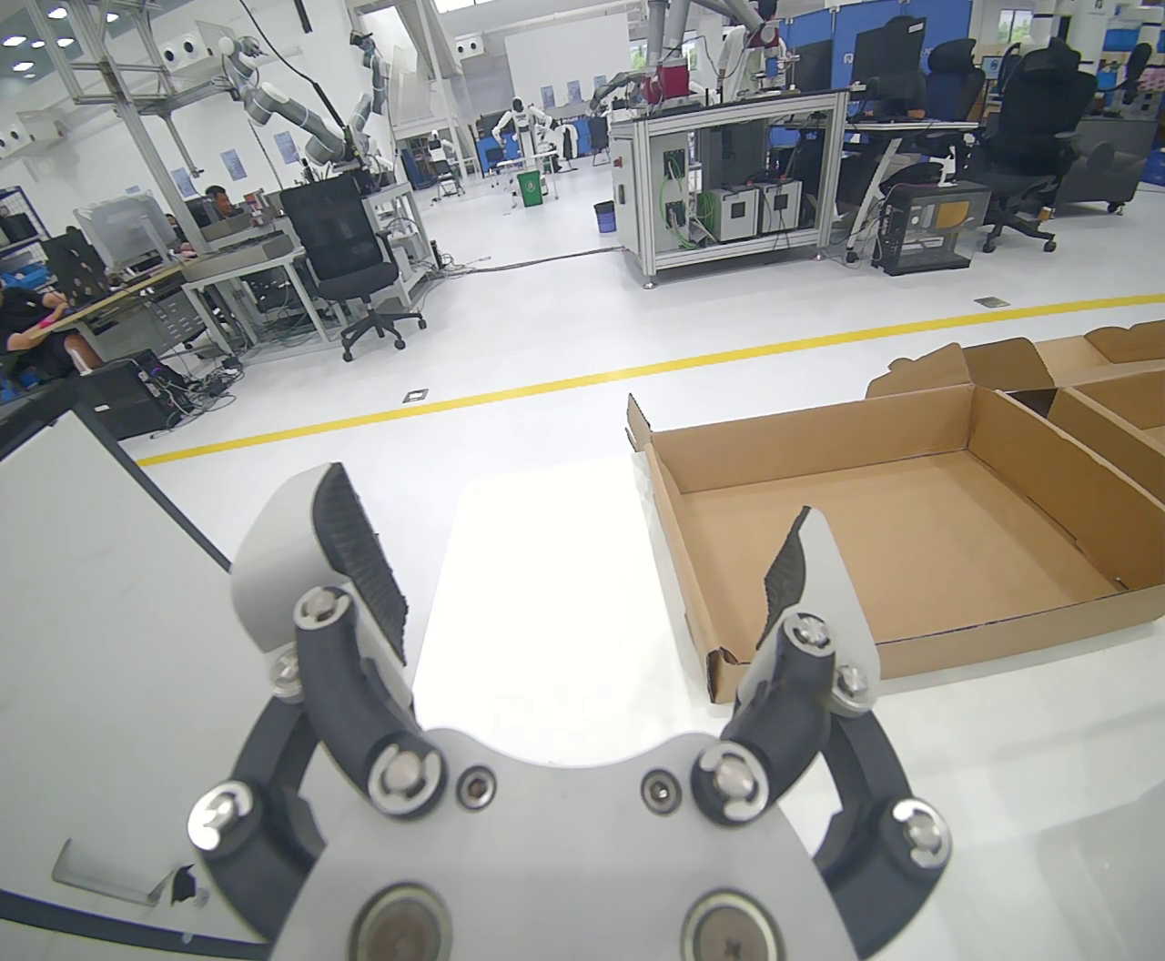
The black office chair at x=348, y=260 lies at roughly 283.6 cm from the camera.
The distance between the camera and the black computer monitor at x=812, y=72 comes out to 270.0 cm.
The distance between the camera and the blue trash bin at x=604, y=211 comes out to 409.6 cm.
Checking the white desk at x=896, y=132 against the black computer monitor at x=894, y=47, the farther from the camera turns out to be the white desk.
